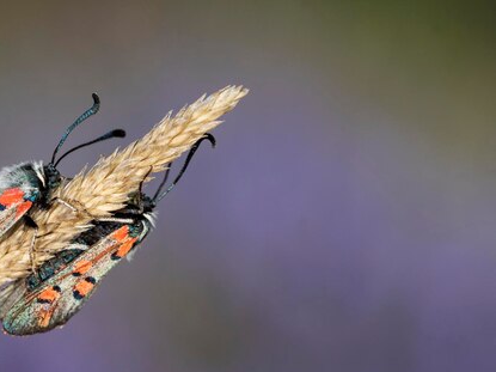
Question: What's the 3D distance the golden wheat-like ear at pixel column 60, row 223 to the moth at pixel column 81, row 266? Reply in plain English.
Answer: A straight line from the golden wheat-like ear at pixel column 60, row 223 to the moth at pixel column 81, row 266 would be 0.7cm long.

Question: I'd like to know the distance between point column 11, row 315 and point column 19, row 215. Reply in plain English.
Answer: The segment joining point column 11, row 315 and point column 19, row 215 has a length of 1.2cm.

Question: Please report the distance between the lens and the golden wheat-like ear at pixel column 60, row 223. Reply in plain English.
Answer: The depth at the golden wheat-like ear at pixel column 60, row 223 is 10.3cm.

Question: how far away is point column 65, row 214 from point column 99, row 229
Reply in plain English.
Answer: Measured point to point, point column 99, row 229 and point column 65, row 214 are 0.6cm apart.

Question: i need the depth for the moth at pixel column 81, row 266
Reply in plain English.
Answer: In this image, the depth of the moth at pixel column 81, row 266 is roughly 10.8cm.

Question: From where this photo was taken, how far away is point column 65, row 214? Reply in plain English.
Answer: As far as I can tell, point column 65, row 214 is 10.2cm from the camera.

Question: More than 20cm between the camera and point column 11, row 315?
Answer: Nope

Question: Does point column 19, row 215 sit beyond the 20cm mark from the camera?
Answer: Nope

